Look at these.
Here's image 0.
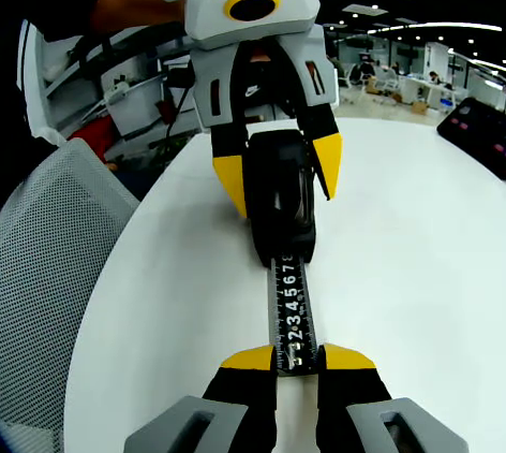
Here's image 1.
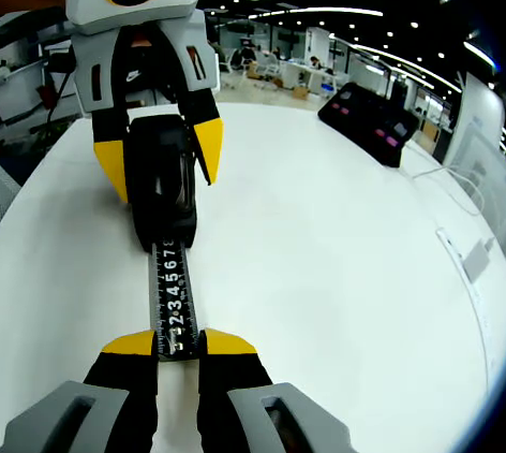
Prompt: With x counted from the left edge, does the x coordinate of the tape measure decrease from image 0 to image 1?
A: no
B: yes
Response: B

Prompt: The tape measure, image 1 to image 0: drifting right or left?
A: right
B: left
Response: A

